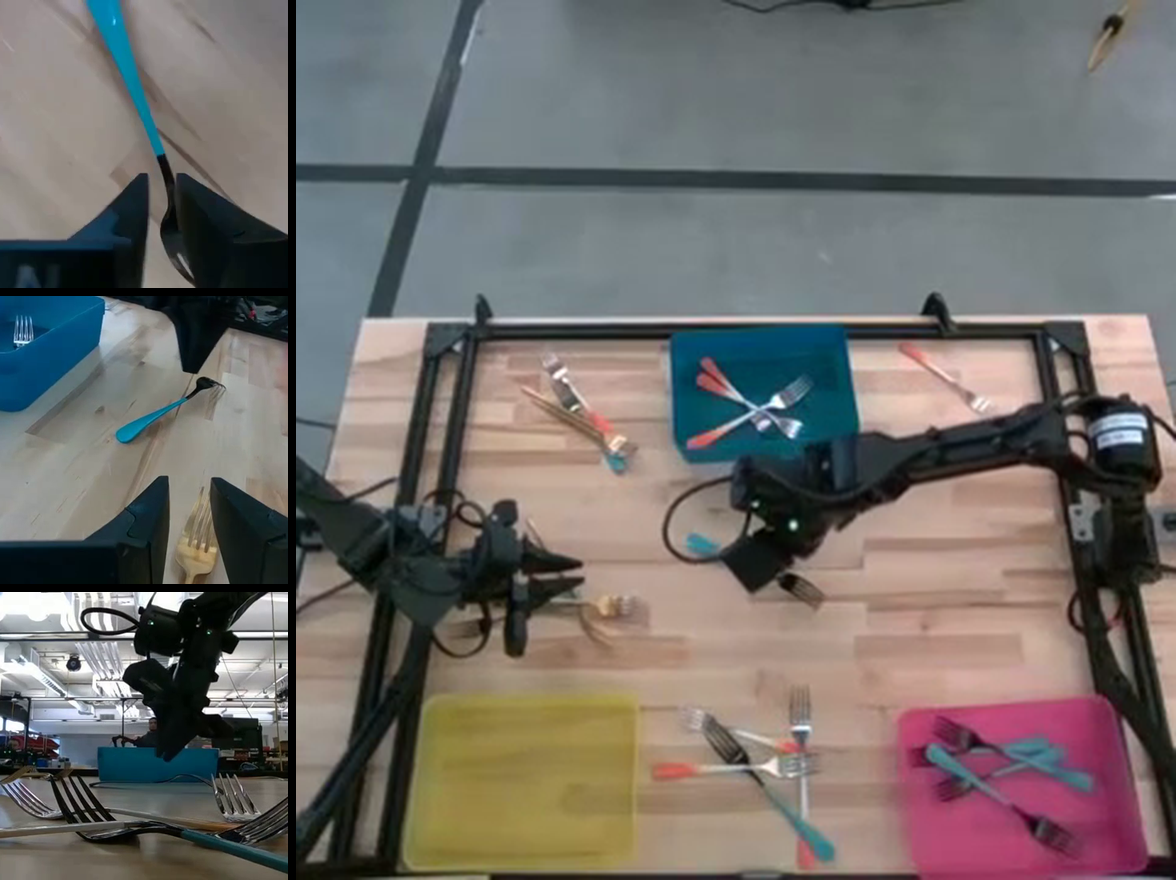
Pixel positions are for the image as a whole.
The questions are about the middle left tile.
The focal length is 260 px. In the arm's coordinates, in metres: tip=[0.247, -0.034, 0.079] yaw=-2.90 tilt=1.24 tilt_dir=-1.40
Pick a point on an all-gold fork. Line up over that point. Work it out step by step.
All-gold fork: pixel (198, 535)
Spot straight below the gripper: (155, 581)
Offset right in the image ≈ 0.031 m
Offset up in the image ≈ 0.035 m
Image right, in the arm's axes = (cos(yaw), sin(yaw)) = (cos(-2.90), sin(-2.90)) = (-0.971, -0.239)
Image up, in the arm's axes = (-sin(yaw), cos(yaw)) = (0.239, -0.971)
Move = offset right * image right + offset up * image up = 0.031 * (-0.971, -0.239) + 0.035 * (0.239, -0.971) = (-0.022, -0.041) m
New position = tip + move = (0.247, -0.034) + (-0.022, -0.041) = (0.225, -0.075) m
Distance to move = sqrt((-0.022)^2 + (-0.041)^2) = 0.047 m
Lined up already (within 0.02 m)? 0.047 >= 0.02, so no
